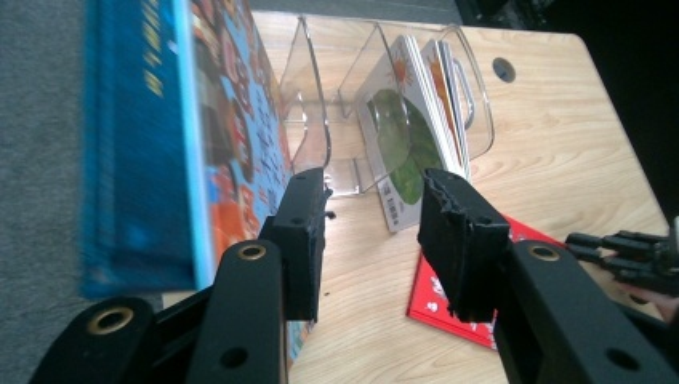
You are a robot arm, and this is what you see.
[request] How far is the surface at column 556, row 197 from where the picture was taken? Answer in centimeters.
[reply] 54.3 centimeters
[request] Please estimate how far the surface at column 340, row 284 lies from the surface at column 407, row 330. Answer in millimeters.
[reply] 95 millimeters
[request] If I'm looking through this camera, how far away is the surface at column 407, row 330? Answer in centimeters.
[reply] 39.3 centimeters
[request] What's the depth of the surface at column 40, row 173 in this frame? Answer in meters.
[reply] 0.873 meters
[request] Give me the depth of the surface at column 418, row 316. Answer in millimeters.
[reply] 392 millimeters
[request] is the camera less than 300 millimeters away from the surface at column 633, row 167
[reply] No
